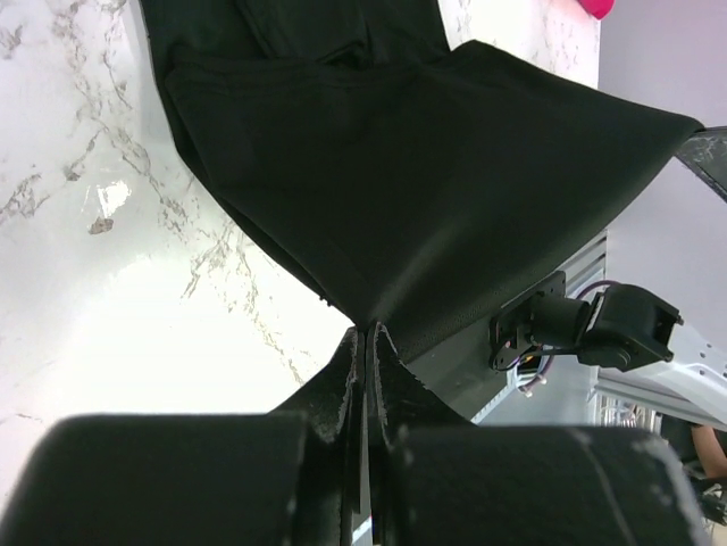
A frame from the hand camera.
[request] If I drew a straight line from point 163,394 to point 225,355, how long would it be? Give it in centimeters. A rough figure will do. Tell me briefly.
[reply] Point 225,355 lies at a distance from point 163,394 of about 4 cm.
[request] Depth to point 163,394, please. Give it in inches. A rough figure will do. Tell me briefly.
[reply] Point 163,394 appears at a camera distance of 9 in.
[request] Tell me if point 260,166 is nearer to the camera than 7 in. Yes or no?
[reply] no
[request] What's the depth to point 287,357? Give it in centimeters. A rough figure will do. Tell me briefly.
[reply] Relative to the camera, point 287,357 sits at a depth of 30 cm.
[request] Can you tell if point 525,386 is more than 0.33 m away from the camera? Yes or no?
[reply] yes
